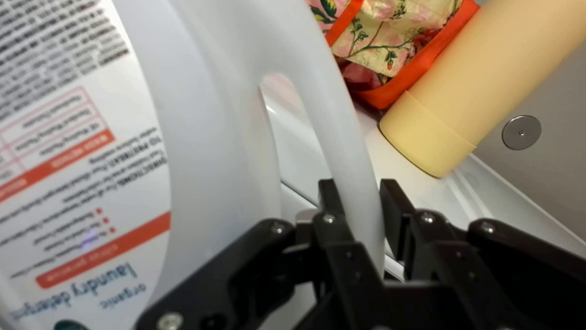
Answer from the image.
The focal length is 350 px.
Q1. which is deeper the spot at x=390, y=233 or the spot at x=253, y=294
A1. spot at x=390, y=233

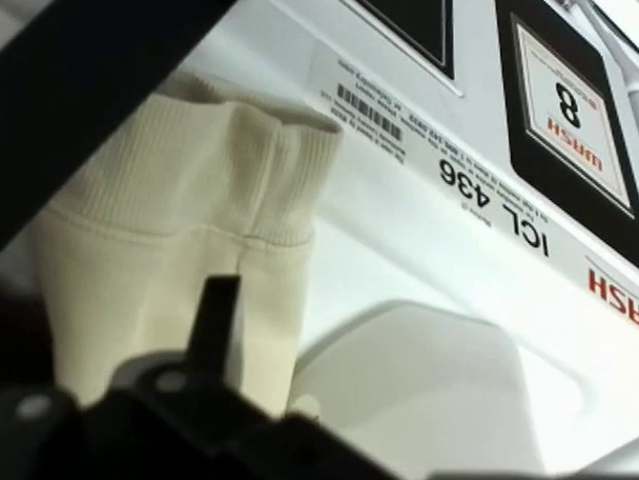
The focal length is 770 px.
Q2. which is deeper the spot at x=157, y=220 or the spot at x=171, y=427
A2. spot at x=157, y=220

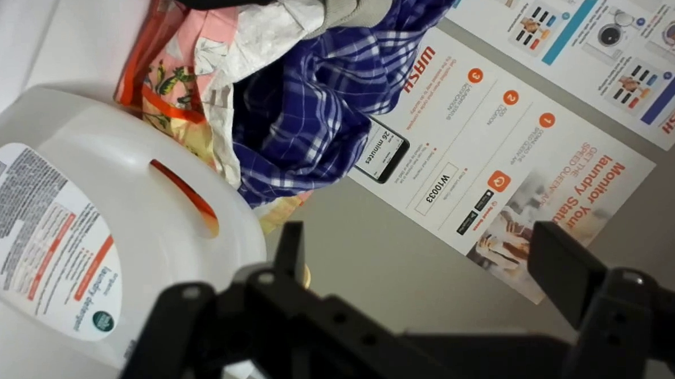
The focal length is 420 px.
Q3. which is deeper the spot at x=348, y=242 or the spot at x=225, y=165
A3. spot at x=348, y=242

